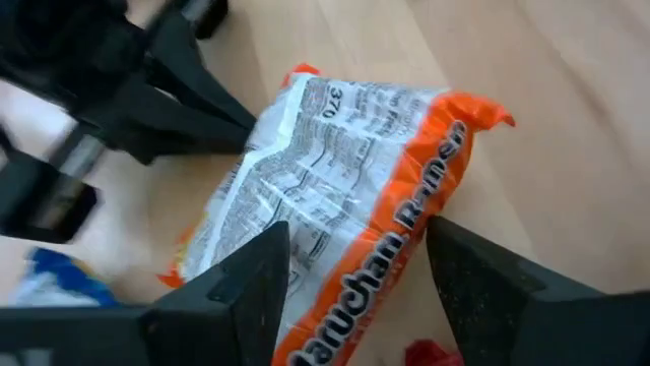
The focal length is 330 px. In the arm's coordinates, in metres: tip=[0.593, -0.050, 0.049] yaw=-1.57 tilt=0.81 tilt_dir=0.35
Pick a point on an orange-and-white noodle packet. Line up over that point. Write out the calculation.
Orange-and-white noodle packet: pixel (325, 212)
Going straight down, the gripper lands at: (357, 240)
Offset right in the image ~ -0.012 m
Offset up in the image ~ 0.011 m
Image right, in the arm's axes = (cos(yaw), sin(yaw)) = (cos(-1.57), sin(-1.57)) = (0.001, -1.000)
Image up, in the arm's axes = (-sin(yaw), cos(yaw)) = (1.000, 0.001)
Move = offset right * image right + offset up * image up = -0.012 * (0.001, -1.000) + 0.011 * (1.000, 0.001) = (0.011, 0.012) m
Goal = tip + move = (0.593, -0.050) + (0.011, 0.012) = (0.604, -0.038) m
Distance to move = sqrt(0.011**2 + 0.012**2) = 0.016 m
Lined up before the move (within 0.02 m)? 0.016 < 0.02, so yes
